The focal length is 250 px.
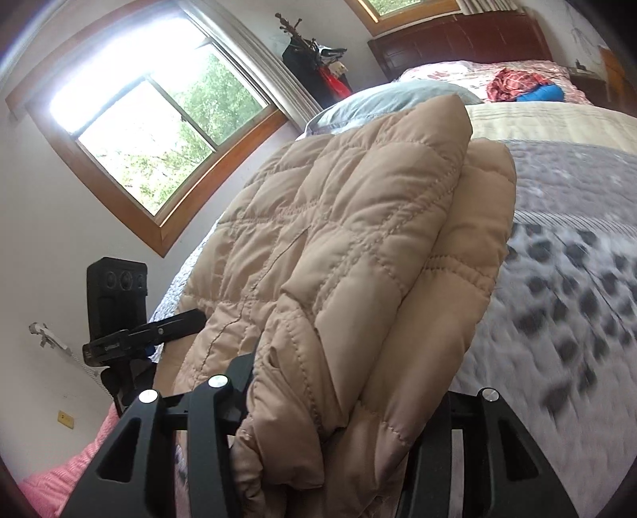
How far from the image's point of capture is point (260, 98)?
5.379 ft

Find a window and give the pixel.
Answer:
[159, 120]

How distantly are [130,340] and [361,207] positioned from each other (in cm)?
17.4

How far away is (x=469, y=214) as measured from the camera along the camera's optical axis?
0.254 ft

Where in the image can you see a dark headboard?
(458, 40)

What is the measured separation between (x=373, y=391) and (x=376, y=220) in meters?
0.056

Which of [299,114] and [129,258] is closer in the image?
[129,258]

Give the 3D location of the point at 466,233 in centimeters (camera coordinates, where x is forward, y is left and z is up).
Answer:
(7.6, -5.3, 1.4)

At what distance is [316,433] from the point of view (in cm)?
6.5

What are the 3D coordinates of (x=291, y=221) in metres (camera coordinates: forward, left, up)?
(0.127, 0.015, 0.027)

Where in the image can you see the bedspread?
[577, 279]

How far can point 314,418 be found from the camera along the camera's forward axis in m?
0.065

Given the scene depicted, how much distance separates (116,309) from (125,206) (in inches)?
56.15

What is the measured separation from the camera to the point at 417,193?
77 mm

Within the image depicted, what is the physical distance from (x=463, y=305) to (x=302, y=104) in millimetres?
2088

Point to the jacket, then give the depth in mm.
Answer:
(358,247), 81 mm

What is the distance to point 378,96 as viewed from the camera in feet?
2.346

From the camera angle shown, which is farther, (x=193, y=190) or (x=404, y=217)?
(x=193, y=190)

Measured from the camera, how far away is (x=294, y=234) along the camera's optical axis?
118mm

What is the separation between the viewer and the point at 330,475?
0.063 metres

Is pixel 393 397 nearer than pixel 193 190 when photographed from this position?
Yes
